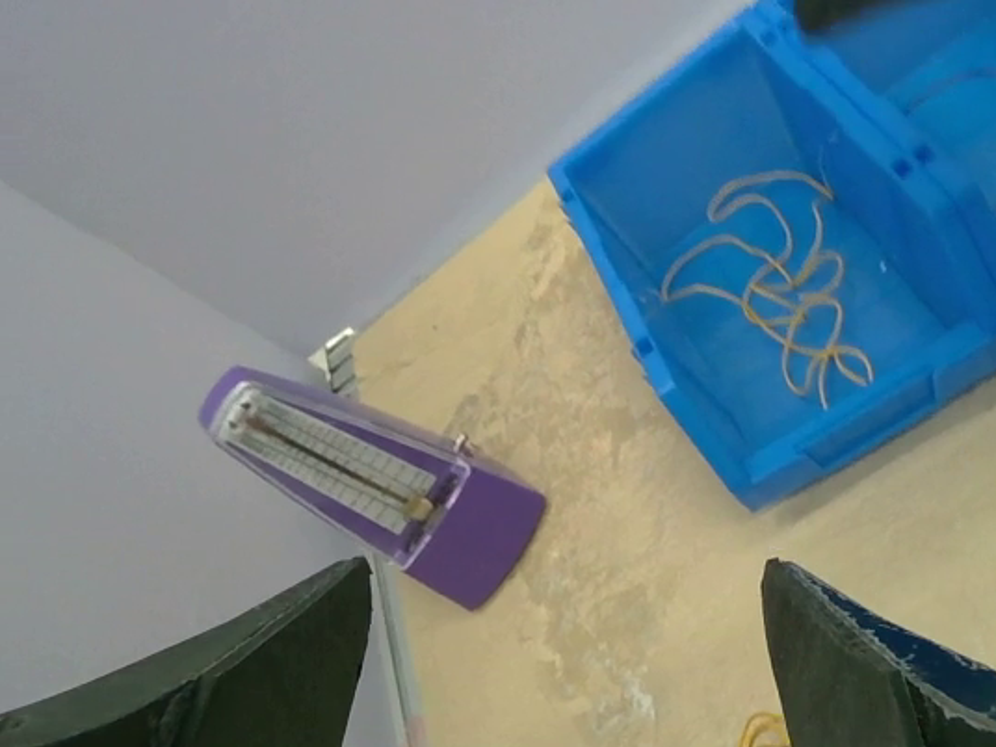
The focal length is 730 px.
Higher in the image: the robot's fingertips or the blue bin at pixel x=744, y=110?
the blue bin at pixel x=744, y=110
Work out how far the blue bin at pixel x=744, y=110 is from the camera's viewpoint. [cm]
roughly 45.4 cm
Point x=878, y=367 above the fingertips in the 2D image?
yes
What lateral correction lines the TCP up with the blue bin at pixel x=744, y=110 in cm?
right: 9.9 cm
